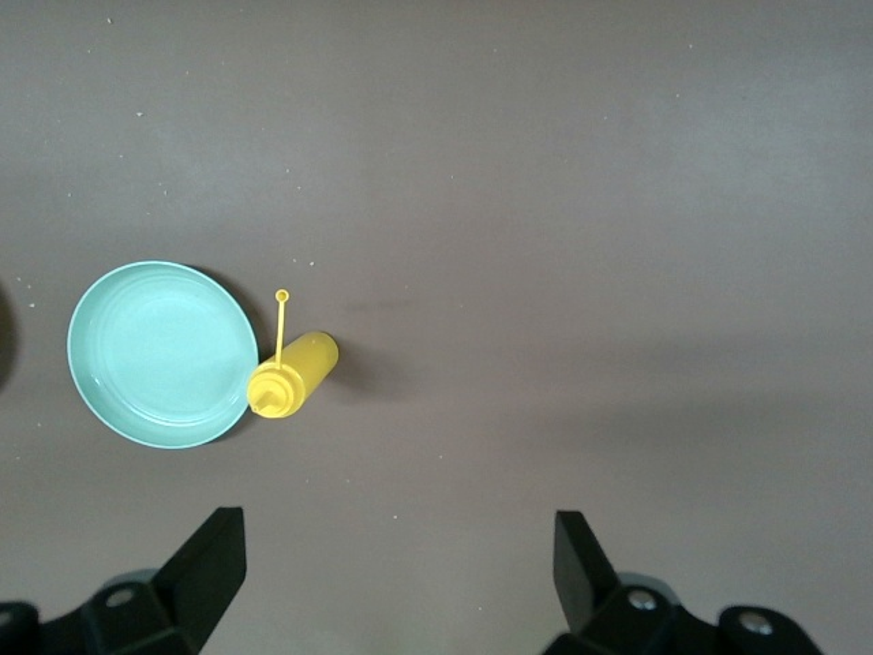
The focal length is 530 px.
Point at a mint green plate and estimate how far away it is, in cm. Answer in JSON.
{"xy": [161, 348], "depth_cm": 55.9}
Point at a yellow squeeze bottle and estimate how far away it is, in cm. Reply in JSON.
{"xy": [289, 375], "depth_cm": 41.6}
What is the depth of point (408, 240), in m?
0.538
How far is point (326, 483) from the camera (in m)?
0.588
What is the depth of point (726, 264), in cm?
53.8
